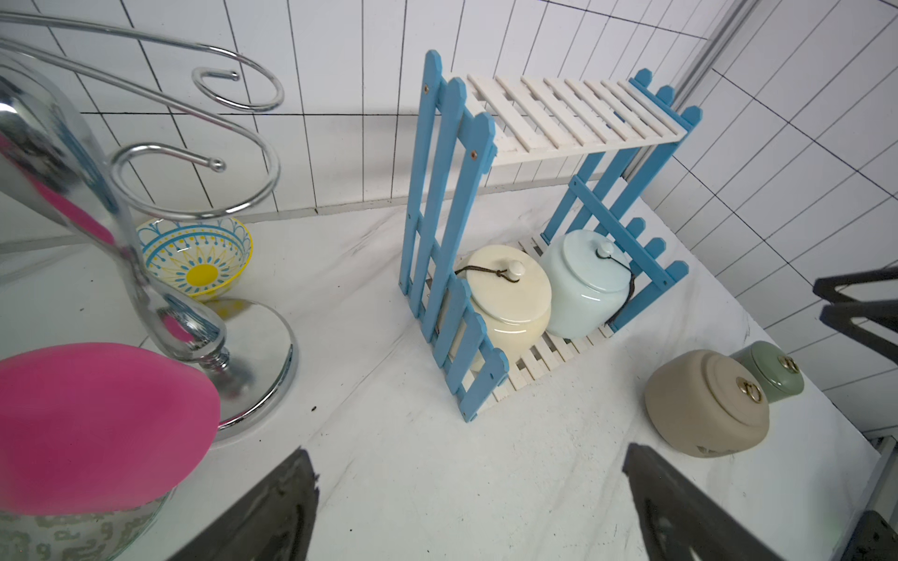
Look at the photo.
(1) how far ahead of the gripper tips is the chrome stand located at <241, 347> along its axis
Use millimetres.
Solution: Depth-wise, along the approach, the chrome stand located at <241, 347> lies in front of the fingers by 211 mm.
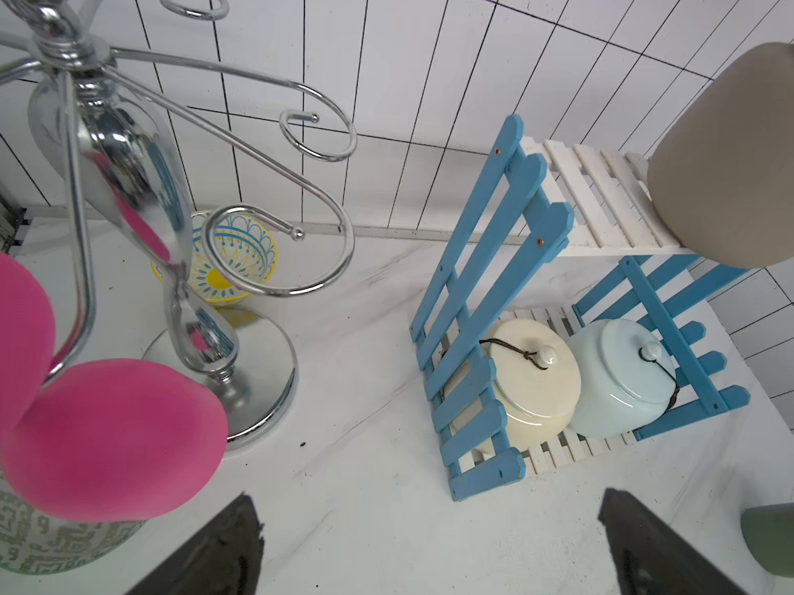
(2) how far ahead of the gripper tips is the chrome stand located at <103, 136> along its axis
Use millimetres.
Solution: Depth-wise, along the approach, the chrome stand located at <103, 136> lies in front of the fingers by 97 mm.
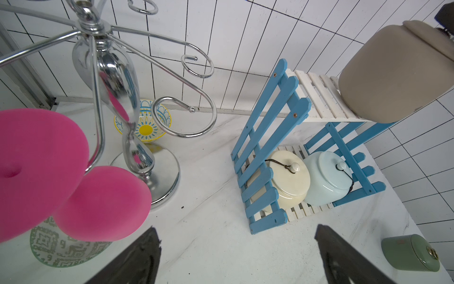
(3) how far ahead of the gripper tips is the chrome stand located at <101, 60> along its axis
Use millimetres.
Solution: Depth-wise, along the approach, the chrome stand located at <101, 60> lies in front of the fingers by 98 mm.
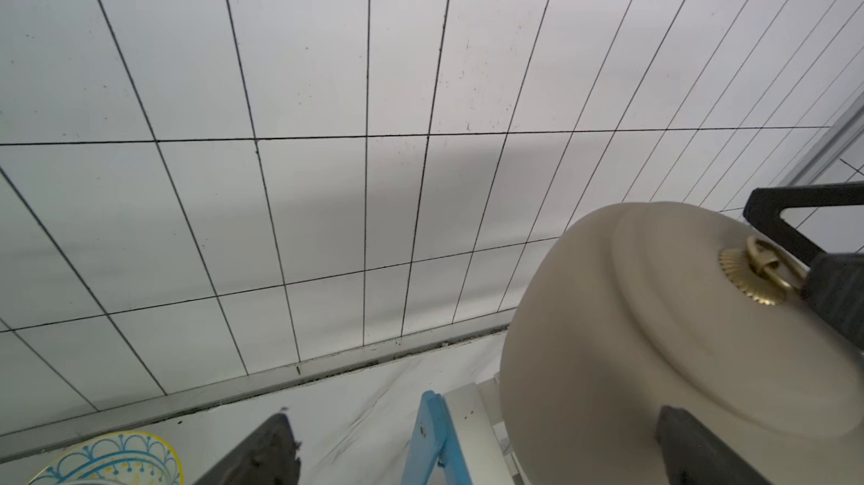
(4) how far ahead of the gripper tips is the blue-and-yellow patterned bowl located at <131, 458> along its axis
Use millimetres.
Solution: Depth-wise, along the approach, the blue-and-yellow patterned bowl lies in front of the fingers by 141 mm.
